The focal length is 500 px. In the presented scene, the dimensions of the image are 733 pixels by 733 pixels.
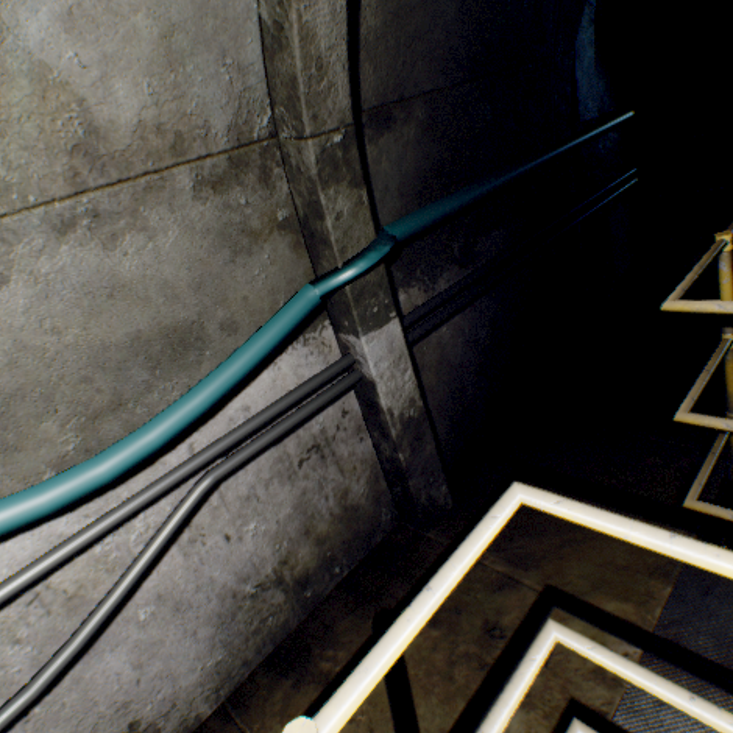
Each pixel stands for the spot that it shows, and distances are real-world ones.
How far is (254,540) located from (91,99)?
6.32ft

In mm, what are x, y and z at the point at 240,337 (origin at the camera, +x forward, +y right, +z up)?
(2213, -556, 135)

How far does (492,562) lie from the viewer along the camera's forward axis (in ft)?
8.61

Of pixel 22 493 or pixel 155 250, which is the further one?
pixel 155 250

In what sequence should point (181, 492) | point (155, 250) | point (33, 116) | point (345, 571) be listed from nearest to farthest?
1. point (33, 116)
2. point (155, 250)
3. point (181, 492)
4. point (345, 571)

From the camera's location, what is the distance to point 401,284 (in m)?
2.84

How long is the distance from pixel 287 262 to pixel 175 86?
84 centimetres

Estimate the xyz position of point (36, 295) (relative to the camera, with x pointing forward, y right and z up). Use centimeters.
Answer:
(166, -110, 24)

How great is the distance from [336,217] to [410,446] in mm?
1297

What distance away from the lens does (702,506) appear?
7.19 ft

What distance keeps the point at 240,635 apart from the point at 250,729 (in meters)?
0.36

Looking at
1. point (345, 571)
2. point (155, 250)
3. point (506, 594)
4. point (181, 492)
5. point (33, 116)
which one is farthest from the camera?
point (345, 571)

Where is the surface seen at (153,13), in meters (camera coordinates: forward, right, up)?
(1.57, -0.70, 1.16)

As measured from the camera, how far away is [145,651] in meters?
2.15

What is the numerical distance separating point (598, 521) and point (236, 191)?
177 centimetres

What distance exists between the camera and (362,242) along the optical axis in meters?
2.31

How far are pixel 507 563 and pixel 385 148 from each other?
87.6 inches

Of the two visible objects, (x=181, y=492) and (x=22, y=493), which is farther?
(x=181, y=492)

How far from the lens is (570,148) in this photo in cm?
357

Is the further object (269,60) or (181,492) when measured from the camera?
(181,492)

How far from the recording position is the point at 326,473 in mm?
2669

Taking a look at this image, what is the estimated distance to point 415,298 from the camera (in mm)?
2938

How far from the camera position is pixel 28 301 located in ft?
5.40
